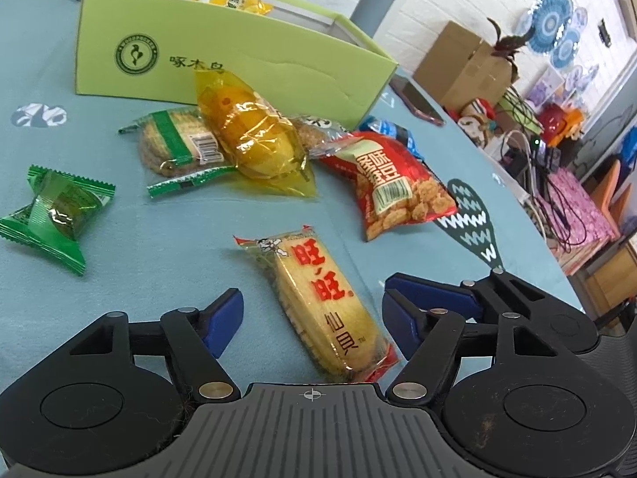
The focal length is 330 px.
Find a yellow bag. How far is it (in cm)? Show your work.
Location: (250, 137)
Endpoints: (231, 161), (275, 110)
Size in pixels = sqrt((275 - 231)**2 + (161 - 110)**2) = 67 px
Actual size ~ 4.5 cm
Distance from the camera = focal length * actual size / size in pixels = 330 * 4.5 / 67 = 22.2 cm
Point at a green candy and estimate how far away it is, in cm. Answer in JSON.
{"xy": [52, 215], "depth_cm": 11.3}
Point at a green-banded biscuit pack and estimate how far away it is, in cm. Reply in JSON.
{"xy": [175, 140], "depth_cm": 19.2}
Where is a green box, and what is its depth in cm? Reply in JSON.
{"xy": [230, 60], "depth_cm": 23.6}
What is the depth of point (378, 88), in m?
0.30
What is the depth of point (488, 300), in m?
0.15
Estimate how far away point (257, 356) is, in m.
0.15
